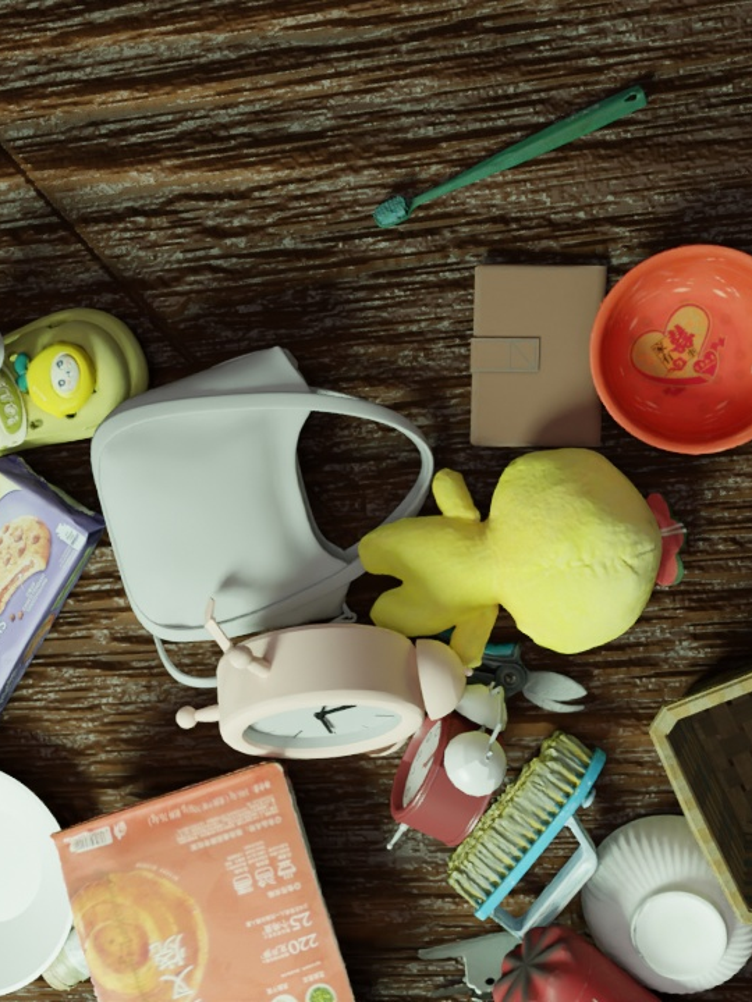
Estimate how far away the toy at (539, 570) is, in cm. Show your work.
Edge pixels: (371, 609), (680, 549)
Real span across the line of sight ≈ 20.3 cm
Span in pixels = √((680 - 371)² + (609 - 549)²) = 315 px
Focal length ≈ 1280 px
Distance from the camera = focal length × real span / span in pixels = 1280 × 20.3 / 315 = 82.5 cm
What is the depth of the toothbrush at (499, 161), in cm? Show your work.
Edge pixels: (375, 221), (645, 92)
Real span across the line of sight ≈ 19.7 cm
Span in pixels = √((645 - 375)² + (221 - 92)²) = 299 px
Distance from the camera = focal length × real span / span in pixels = 1280 × 19.7 / 299 = 84.3 cm
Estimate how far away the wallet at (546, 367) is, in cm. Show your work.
Edge pixels: (538, 265), (538, 447)
Real span across the line of sight ≈ 12.2 cm
Span in pixels = 447 - 265 = 182 px
Distance from the camera = focal length × real span / span in pixels = 1280 × 12.2 / 182 = 85.8 cm
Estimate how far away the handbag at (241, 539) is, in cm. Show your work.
Edge pixels: (122, 585), (421, 432)
Real span across the line of sight ≈ 22.9 cm
Span in pixels = √((421 - 122)² + (585 - 432)²) = 336 px
Distance from the camera = focal length × real span / span in pixels = 1280 × 22.9 / 336 = 87.2 cm
